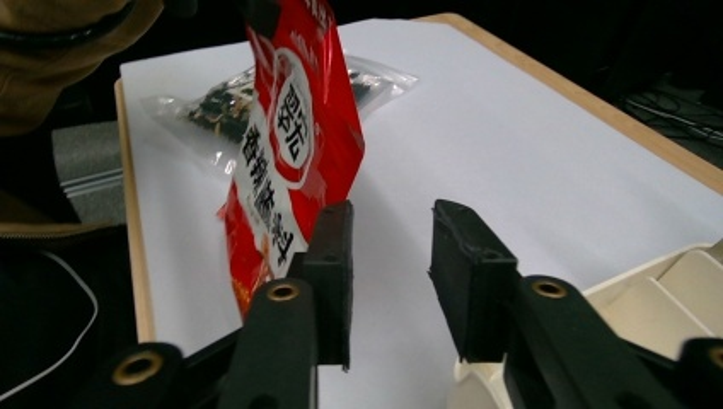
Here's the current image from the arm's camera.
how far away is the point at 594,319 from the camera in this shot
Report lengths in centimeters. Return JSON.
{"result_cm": 6.1}

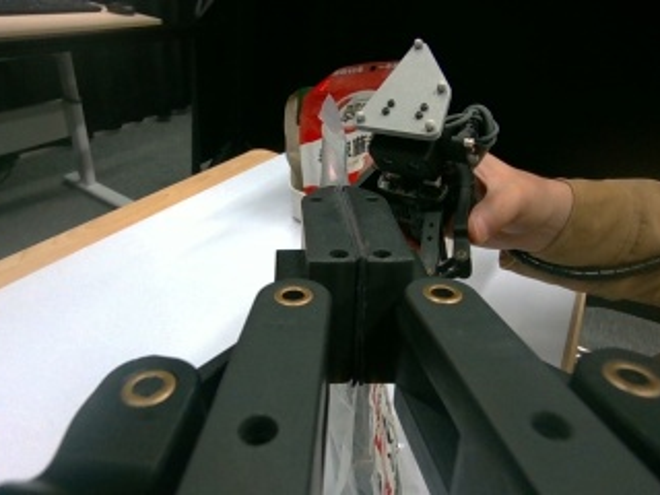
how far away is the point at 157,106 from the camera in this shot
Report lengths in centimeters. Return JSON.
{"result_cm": 268.8}

